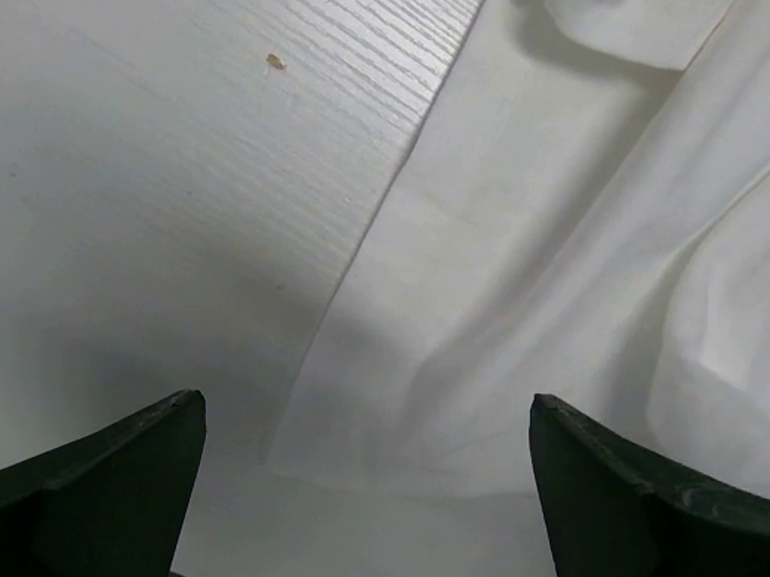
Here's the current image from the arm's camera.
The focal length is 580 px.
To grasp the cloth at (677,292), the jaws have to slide right.
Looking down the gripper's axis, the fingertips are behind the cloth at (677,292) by 8.8 centimeters.
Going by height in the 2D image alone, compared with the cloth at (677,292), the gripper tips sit lower.
